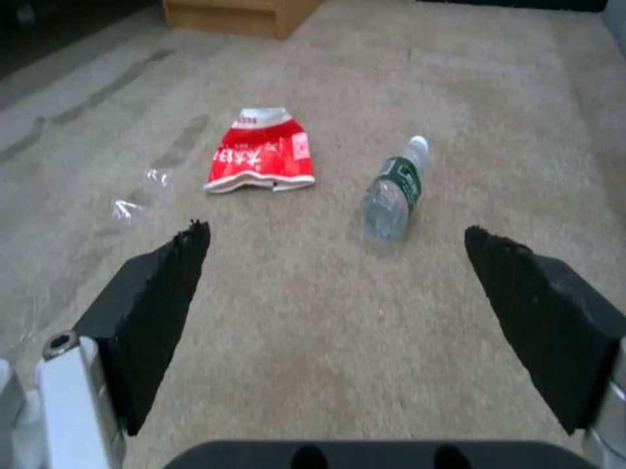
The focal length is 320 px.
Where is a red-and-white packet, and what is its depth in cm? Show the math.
Pixel: (264, 152)
Opposite edges: (216, 151), (309, 148)
Span in the image = sqrt((309 - 216)**2 + (151 - 148)**2) = 93 px
Actual span ~ 14.7 cm
Depth = focal length * actual span / span in the image = 320 * 14.7 / 93 = 50.6 cm
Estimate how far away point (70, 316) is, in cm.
35.9
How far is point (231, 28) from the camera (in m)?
0.918
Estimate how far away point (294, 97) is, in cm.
66.3
